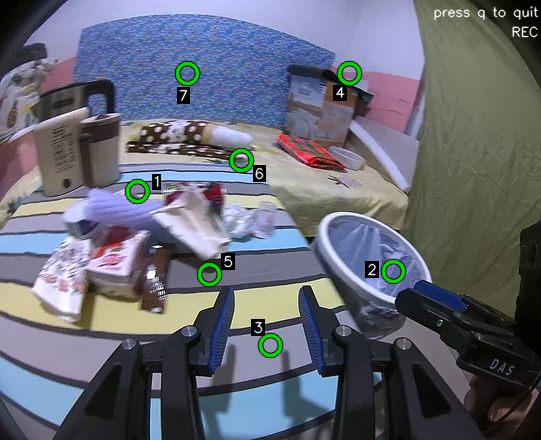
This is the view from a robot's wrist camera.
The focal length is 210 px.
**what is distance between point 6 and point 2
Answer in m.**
0.628 m

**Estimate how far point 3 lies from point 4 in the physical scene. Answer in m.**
1.895 m

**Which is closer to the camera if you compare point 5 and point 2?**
Point 5

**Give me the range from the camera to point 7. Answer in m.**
0.968 m

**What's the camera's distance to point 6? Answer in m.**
0.745 m

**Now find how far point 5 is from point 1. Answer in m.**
0.230 m

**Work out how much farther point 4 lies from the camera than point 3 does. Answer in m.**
1.039 m

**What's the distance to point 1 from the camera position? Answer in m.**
0.315 m

